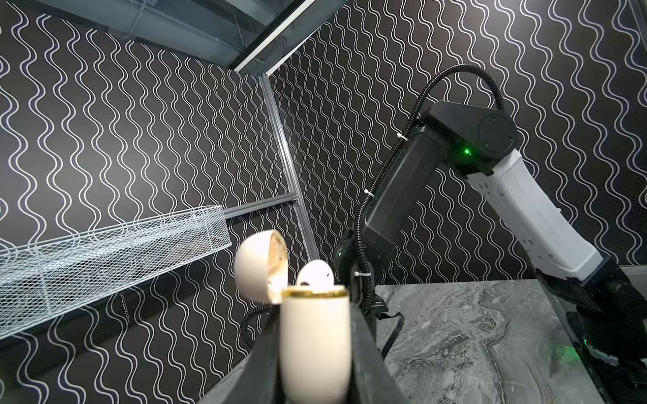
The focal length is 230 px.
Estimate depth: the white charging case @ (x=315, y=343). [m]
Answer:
Around 0.061 meters.
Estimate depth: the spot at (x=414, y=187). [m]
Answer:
Around 0.328 meters.
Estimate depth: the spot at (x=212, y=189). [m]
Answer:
Around 0.756 meters.
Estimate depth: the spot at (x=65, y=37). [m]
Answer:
Around 0.558 meters.
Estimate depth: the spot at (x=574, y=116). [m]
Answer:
Around 0.531 meters.
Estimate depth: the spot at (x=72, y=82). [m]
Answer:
Around 0.544 meters.
